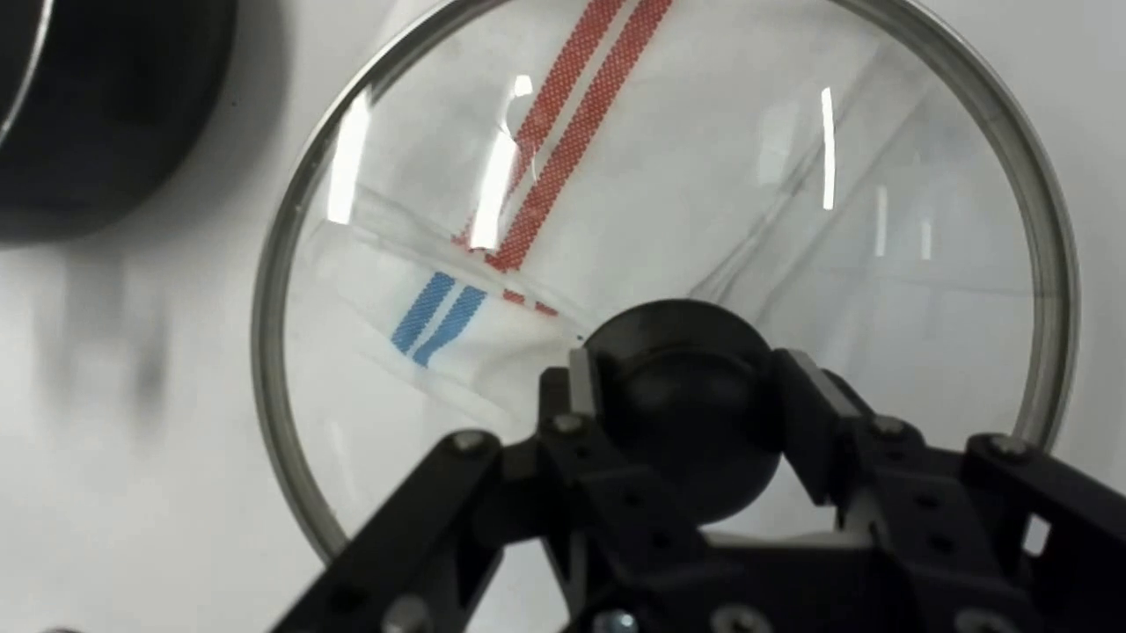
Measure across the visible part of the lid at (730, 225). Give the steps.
Physical size ≈ 24.2 cm
Edge pixels: (256, 299), (1053, 176)
Apparent size = √((1053 − 256)² + (299 − 176)²) = 806 px
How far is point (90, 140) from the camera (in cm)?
23.5
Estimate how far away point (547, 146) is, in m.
0.229
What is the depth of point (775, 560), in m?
0.094
